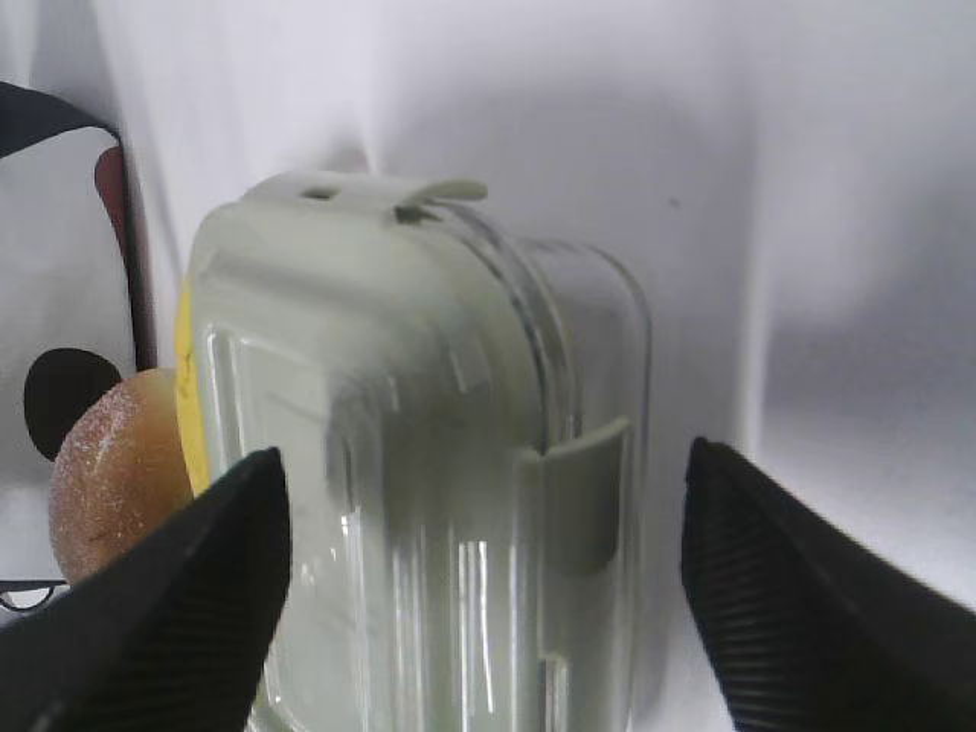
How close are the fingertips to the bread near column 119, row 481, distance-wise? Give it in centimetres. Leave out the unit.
20.5

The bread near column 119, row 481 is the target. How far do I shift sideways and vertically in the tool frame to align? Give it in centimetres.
13.0 left, then 8.7 down

